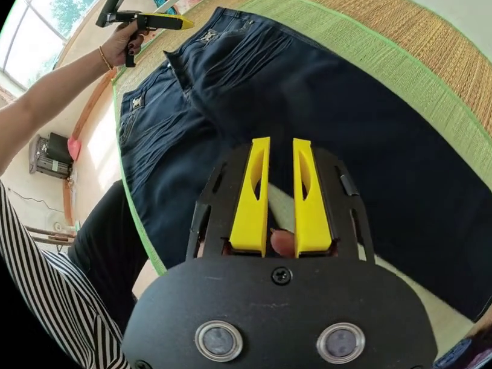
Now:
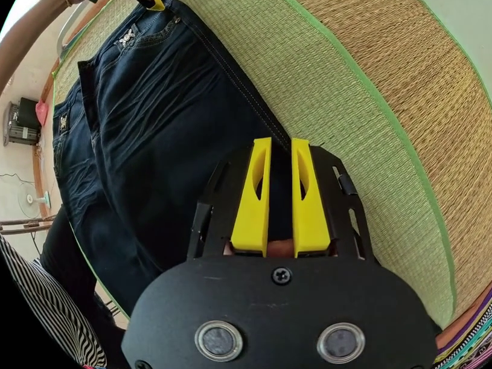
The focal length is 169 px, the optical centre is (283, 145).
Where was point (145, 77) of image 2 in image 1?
[237, 49]
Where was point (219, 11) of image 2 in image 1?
[278, 16]
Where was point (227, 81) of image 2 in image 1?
[299, 41]
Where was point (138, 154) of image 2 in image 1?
[239, 87]
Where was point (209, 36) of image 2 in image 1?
[280, 25]
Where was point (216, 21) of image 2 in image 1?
[278, 20]
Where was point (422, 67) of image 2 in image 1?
[403, 23]
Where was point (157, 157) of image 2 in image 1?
[256, 84]
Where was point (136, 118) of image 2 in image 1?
[234, 69]
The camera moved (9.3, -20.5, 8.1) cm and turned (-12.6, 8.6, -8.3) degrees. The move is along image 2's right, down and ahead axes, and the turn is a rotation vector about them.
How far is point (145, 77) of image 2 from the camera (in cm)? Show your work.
Same point in image 1: (237, 49)
Lens distortion: too large to triangulate
Depth ≈ 19.4 cm
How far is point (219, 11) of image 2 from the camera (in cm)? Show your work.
Same point in image 1: (278, 16)
Lens distortion: too large to triangulate
Depth ≈ 20.9 cm
